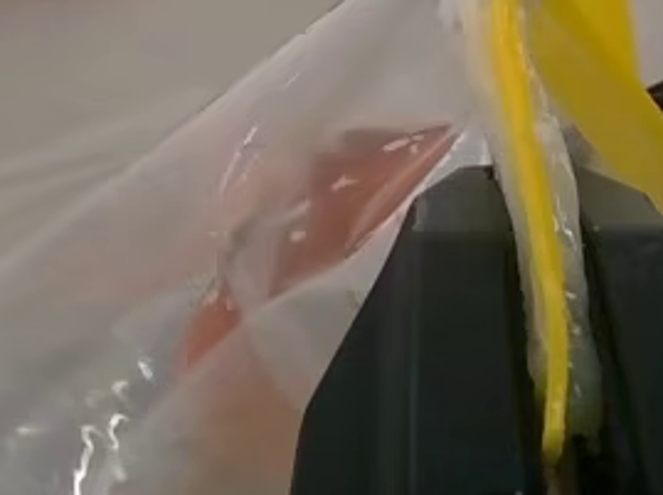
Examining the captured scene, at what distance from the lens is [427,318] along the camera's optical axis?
67 mm

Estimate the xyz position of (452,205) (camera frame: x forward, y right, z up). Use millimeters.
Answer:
(78, 10, 3)

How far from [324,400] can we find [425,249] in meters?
0.014

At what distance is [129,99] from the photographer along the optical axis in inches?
13.79

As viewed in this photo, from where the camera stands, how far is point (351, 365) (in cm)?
6.8

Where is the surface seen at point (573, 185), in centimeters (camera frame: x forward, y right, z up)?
(7.6, 1.9, 0.5)

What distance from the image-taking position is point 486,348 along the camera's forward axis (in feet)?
0.214

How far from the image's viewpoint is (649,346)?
65mm

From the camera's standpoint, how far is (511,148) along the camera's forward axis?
0.074 meters

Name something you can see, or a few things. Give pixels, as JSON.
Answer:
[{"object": "yellow seal strip", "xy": [553, 50]}, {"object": "clear plastic bag", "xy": [102, 336]}]

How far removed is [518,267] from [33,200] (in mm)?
240

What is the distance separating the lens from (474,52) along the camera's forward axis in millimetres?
79

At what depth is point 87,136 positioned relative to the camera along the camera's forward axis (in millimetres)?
326
